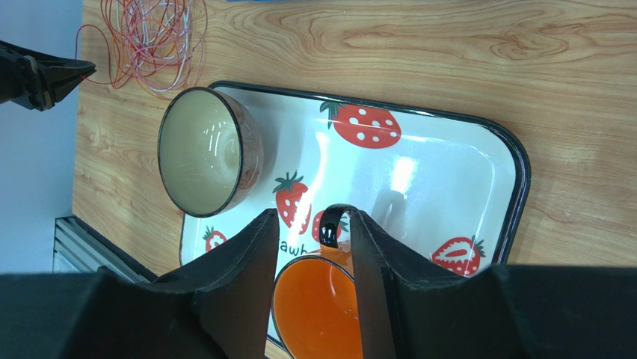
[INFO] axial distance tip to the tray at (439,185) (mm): 78
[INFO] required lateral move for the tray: right
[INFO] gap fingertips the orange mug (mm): 158
